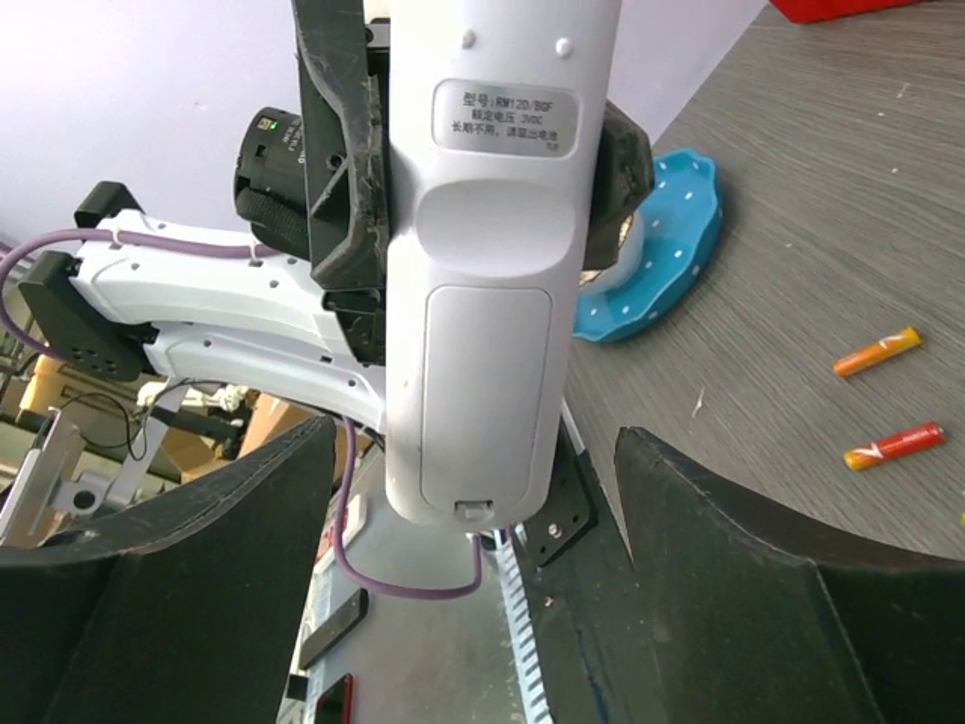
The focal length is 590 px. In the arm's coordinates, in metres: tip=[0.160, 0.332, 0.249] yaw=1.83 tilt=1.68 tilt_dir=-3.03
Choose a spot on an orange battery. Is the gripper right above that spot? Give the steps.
Orange battery: at (902, 340)
Going straight down, the gripper lands at: (473, 432)
Gap right in the image ≈ 0.074 m
Gap up in the image ≈ 0.135 m
Image right, in the arm's axes = (cos(yaw), sin(yaw)) = (cos(1.83), sin(1.83)) = (-0.256, 0.967)
Image up, in the arm's axes = (-sin(yaw), cos(yaw)) = (-0.967, -0.256)
Move = gap right * image right + gap up * image up = 0.074 * (-0.256, 0.967) + 0.135 * (-0.967, -0.256) = (-0.149, 0.037) m
Goal = tip + move = (0.160, 0.332) + (-0.149, 0.037) = (0.011, 0.369) m
Length of the move = sqrt((-0.149)^2 + 0.037^2) = 0.154 m
Lined up (within 0.02 m)? 0.154 >= 0.02, so no
